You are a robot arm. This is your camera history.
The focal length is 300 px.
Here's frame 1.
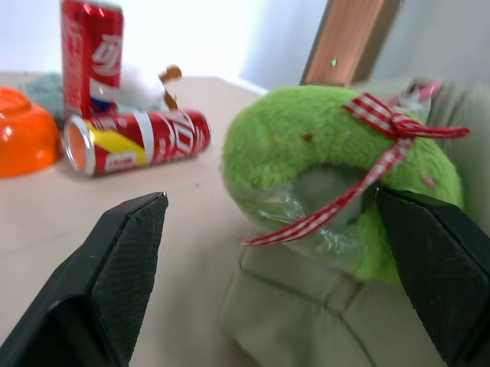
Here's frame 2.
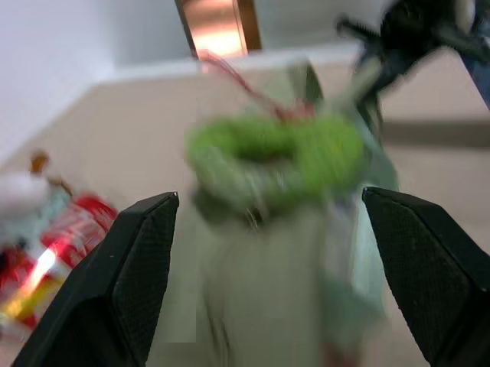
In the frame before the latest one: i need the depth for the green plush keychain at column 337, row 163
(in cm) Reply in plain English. The depth at the green plush keychain at column 337, row 163 is 9.8 centimetres.
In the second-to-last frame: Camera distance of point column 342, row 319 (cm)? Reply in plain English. The depth of point column 342, row 319 is 12.6 centimetres.
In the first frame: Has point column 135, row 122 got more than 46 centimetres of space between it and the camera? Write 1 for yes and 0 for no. 0
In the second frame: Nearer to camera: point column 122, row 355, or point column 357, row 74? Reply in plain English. For point column 122, row 355 versus point column 357, row 74, closer to the camera is point column 122, row 355.
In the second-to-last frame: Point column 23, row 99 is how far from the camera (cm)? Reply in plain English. The distance between the lens and point column 23, row 99 is 27.7 centimetres.
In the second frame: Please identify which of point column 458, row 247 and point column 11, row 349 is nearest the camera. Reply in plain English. Looking at point column 458, row 247 and point column 11, row 349, what sits nearer the lens is point column 458, row 247.
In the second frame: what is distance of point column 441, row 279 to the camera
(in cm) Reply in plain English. Judging by eye, point column 441, row 279 is 6.4 centimetres from the camera.
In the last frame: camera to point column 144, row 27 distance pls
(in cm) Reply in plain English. Along the camera's viewing axis, point column 144, row 27 is 91.3 centimetres out.
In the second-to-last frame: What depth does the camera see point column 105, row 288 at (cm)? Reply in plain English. The z-distance from the camera to point column 105, row 288 is 6.0 centimetres.
